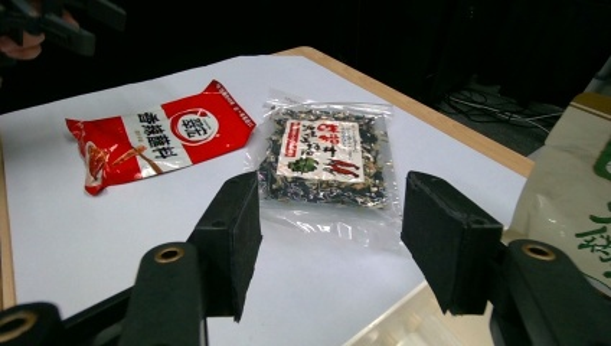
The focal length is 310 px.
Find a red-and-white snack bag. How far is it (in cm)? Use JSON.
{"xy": [143, 144], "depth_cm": 39.8}
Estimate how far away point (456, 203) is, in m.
0.077
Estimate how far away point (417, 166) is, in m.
0.395
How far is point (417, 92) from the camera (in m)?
1.639
